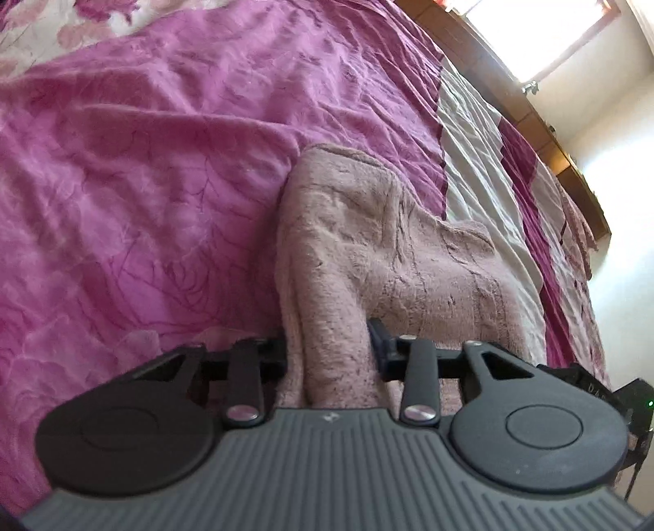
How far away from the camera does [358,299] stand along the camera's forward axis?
0.490 ft

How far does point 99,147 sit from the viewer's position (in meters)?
0.143

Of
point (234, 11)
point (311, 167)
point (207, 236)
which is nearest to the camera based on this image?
point (207, 236)

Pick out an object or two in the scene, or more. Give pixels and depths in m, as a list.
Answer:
- magenta cover [143,184]: 0.152 m
- wooden ledge [510,94]: 1.859 m
- dusty-pink knitted garment [388,244]: 0.185 m

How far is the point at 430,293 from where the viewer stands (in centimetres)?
17.7

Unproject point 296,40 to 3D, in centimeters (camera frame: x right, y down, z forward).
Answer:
(-5.2, -31.0, 36.6)

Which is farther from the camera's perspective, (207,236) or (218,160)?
(218,160)

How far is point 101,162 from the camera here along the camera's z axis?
0.466ft

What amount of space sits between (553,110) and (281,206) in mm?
3265

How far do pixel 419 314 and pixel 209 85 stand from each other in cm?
24.5

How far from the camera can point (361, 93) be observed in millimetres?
404

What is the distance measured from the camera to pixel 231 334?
5.58 inches

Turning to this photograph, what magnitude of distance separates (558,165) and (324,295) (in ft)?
8.719

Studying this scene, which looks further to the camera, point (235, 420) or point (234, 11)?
point (234, 11)

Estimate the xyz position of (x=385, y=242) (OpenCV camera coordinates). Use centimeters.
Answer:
(3.3, -0.6, 18.5)

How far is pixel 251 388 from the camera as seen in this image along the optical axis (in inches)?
2.75

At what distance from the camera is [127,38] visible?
0.187 meters
